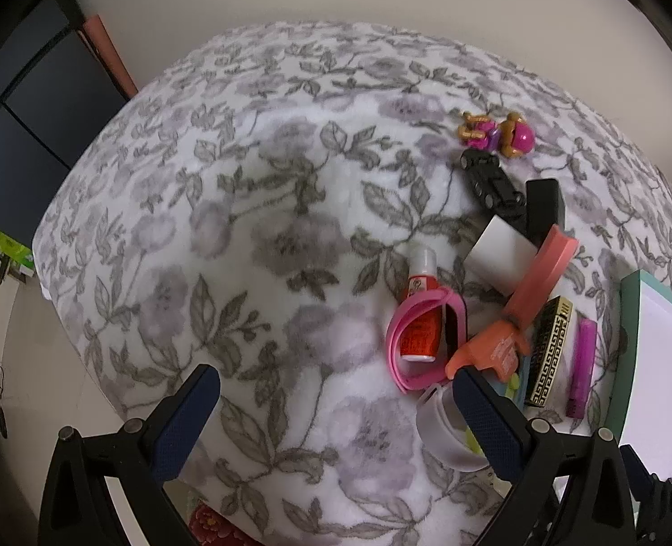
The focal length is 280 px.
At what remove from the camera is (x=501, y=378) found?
0.121 m

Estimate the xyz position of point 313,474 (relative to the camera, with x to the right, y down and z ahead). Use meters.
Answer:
(-0.015, 0.133, 0.147)

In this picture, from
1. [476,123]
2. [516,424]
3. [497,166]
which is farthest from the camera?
[476,123]

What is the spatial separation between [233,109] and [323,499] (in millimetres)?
409

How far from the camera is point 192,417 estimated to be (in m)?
0.078

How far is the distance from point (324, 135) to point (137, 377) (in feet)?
0.931

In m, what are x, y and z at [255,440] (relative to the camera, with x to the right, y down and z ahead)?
(-0.056, 0.115, 0.160)

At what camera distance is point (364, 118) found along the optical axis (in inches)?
9.96

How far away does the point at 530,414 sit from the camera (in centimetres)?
14.4

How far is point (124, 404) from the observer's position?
0.174 meters

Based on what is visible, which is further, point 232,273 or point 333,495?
point 232,273

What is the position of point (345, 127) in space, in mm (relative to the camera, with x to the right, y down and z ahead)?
(10, -147, 250)

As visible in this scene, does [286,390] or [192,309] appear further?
[192,309]

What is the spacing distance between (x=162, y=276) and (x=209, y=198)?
85 mm

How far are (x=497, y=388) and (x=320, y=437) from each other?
114mm

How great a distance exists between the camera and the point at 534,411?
144mm

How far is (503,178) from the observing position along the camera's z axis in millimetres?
186

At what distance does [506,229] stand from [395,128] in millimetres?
148

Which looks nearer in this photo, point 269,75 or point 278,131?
point 278,131

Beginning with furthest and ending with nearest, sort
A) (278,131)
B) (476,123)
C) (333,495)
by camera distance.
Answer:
(278,131) → (476,123) → (333,495)

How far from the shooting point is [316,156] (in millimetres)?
239

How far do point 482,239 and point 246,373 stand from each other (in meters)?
0.187

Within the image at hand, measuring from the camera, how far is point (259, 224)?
21.9 centimetres
